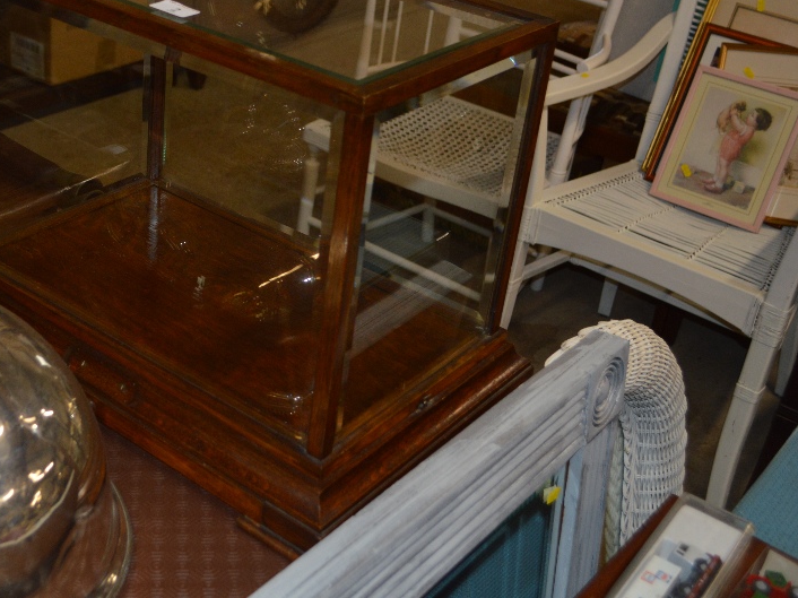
Estimate the camera's range to the gilt picture frame seen at <691, 65>. A rough figure will do. Write numbers in words.
Answer: Three hundred seven centimetres.
